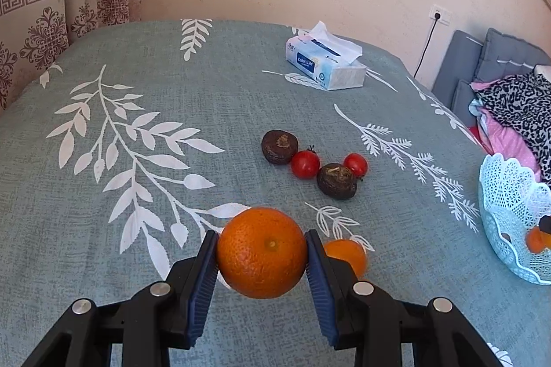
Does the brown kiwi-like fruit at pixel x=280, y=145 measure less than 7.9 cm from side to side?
yes
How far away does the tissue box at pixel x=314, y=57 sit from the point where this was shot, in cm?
roughly 40.6 cm
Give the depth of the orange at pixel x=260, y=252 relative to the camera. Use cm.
roughly 10.0 cm
